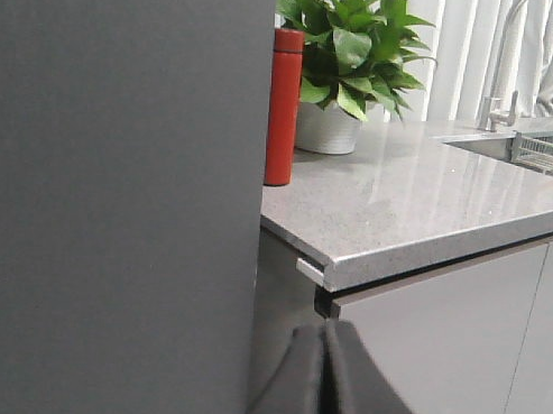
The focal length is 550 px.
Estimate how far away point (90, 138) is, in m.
0.353
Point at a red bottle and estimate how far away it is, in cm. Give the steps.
Location: (284, 108)
Edges: (278, 185), (290, 30)
Size in the image = √((290 - 278)² + (185 - 30)²) = 155 px
Actual size ≈ 23.5 cm
Distance = focal length · actual size / size in the image = 550 · 23.5 / 155 = 83.4 cm
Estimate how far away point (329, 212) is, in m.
0.778
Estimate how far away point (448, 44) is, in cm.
155.8
